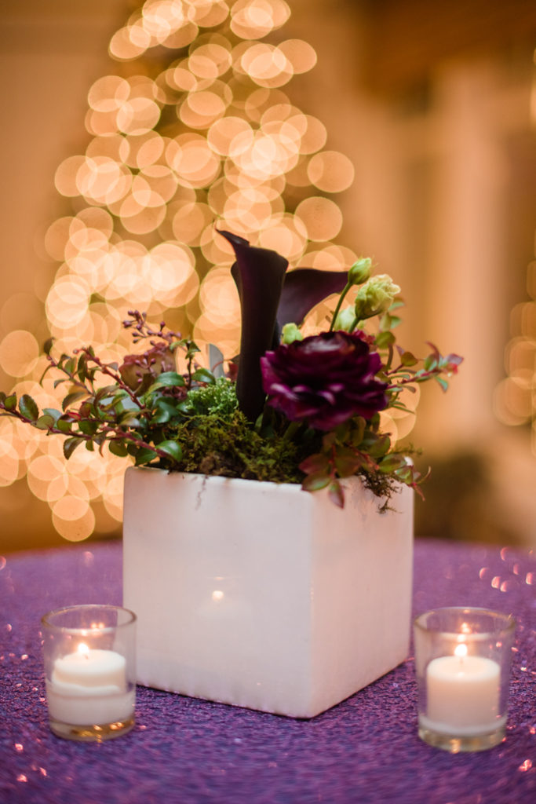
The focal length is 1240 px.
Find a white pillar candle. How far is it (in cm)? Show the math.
Position in the image: (462, 694)
Edges: (460, 736), (465, 645)
Apparent span = sqrt((465 - 460)^2 + (736 - 645)^2) = 91 px
Real span ≈ 4.8 cm
Distance = focal length * real span / apparent span = 1240 * 4.8 / 91 = 65.4 cm
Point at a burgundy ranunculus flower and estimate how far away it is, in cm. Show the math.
Position in the image: (325, 379)
Edges: (264, 376), (386, 382)
Apparent span = sqrt((386 - 264)^2 + (382 - 376)^2) = 122 px
Real span ≈ 6.7 cm
Distance = focal length * real span / apparent span = 1240 * 6.7 / 122 = 68.1 cm
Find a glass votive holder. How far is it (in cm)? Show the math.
Position in the image: (462, 677)
Edges: (459, 751), (464, 609)
Apparent span = sqrt((464 - 459)^2 + (751 - 609)^2) = 142 px
Real span ≈ 7.6 cm
Distance = focal length * real span / apparent span = 1240 * 7.6 / 142 = 66.4 cm
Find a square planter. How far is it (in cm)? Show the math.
Position in the image: (265, 589)
Edges: (125, 564), (410, 612)
Apparent span = sqrt((410 - 125)^2 + (612 - 564)^2) = 289 px
Real span ≈ 17.1 cm
Distance = focal length * real span / apparent span = 1240 * 17.1 / 289 = 73.4 cm
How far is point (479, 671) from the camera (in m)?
0.66
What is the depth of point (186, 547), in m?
0.74
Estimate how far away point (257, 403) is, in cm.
75.7
